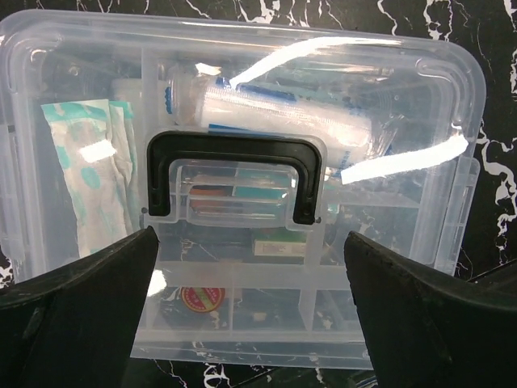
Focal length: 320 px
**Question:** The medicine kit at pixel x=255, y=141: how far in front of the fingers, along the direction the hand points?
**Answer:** 2.8cm

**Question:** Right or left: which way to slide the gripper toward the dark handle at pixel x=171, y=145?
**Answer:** Left

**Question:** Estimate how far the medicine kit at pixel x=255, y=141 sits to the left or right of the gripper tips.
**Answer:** 0.3cm right

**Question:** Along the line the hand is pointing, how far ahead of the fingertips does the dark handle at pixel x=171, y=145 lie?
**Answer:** 2.7cm

